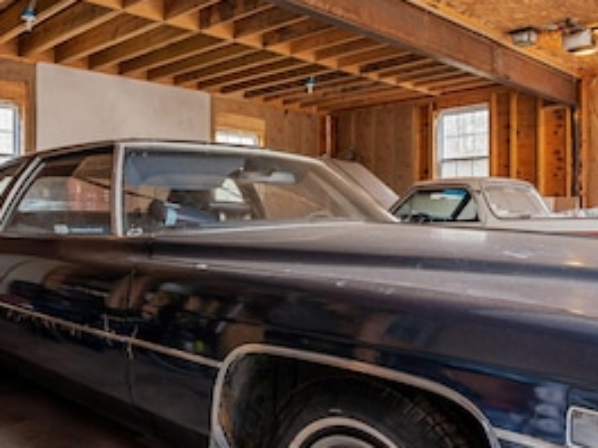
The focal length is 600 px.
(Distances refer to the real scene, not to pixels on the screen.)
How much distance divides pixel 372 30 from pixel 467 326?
4753mm

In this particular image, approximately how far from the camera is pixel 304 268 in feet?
5.45

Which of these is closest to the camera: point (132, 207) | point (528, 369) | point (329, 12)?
point (528, 369)

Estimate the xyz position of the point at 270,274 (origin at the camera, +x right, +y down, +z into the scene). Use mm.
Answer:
(-72, 139, 1649)

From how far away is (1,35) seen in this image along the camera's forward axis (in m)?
7.16

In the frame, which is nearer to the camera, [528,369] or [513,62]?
[528,369]

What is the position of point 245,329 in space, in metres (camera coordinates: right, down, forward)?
(-0.14, 0.28, 1.62)

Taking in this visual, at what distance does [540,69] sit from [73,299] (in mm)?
7713

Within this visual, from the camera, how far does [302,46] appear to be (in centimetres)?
764

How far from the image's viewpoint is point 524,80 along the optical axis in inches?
310

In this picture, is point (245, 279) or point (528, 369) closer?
point (528, 369)

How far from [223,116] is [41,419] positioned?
761 cm

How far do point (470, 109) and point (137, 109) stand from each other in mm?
5539

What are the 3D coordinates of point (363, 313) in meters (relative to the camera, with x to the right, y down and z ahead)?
(0.15, 0.20, 1.37)

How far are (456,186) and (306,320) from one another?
494 centimetres

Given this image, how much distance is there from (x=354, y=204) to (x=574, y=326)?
1.61m

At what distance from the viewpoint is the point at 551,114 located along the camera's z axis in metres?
9.36

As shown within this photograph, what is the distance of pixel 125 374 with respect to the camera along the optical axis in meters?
2.06

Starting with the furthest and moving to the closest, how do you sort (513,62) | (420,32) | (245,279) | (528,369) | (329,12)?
(513,62) → (420,32) → (329,12) → (245,279) → (528,369)

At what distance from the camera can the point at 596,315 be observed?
3.56 feet

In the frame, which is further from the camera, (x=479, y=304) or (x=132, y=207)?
(x=132, y=207)

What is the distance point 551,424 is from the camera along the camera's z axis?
1.08 meters

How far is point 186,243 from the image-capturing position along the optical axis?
6.60 ft
